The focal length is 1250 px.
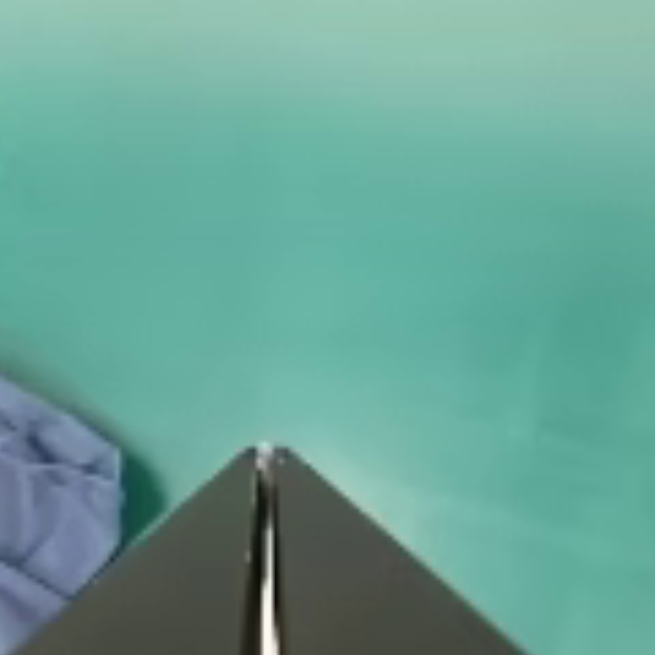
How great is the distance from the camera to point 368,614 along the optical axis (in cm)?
11.9

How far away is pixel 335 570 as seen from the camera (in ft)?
0.424

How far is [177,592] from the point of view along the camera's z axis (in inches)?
4.80

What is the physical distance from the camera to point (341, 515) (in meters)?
0.145

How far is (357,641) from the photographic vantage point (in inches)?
4.49

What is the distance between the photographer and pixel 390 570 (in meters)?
0.130

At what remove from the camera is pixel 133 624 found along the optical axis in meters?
0.115
